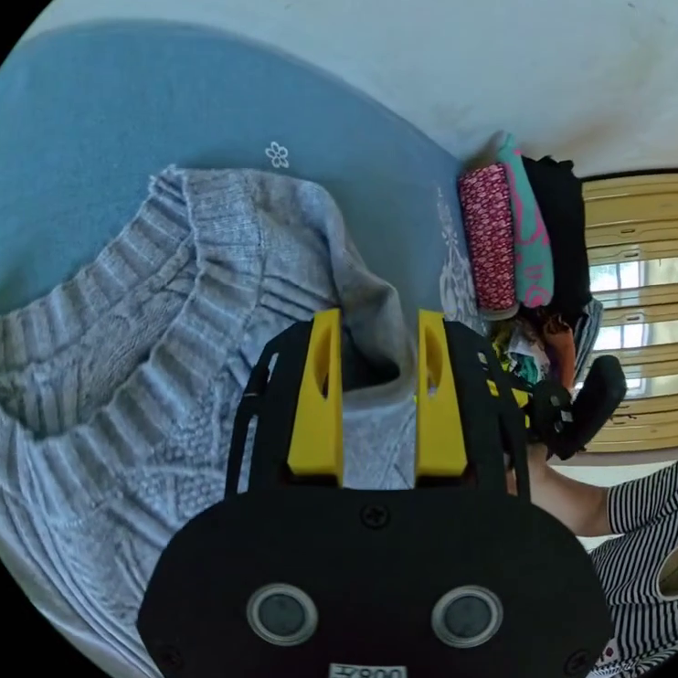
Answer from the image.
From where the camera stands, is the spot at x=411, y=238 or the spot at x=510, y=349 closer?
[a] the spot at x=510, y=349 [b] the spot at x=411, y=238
b
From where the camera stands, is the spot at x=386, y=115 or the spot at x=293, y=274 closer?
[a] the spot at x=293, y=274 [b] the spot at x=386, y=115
a
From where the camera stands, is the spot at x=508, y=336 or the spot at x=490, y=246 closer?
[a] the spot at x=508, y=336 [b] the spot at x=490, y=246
b
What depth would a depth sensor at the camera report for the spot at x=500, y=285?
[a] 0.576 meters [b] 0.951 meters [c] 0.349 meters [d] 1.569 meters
a
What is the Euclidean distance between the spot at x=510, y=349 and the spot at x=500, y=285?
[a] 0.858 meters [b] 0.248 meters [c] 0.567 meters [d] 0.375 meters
b
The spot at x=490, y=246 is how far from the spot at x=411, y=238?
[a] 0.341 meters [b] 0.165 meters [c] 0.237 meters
a
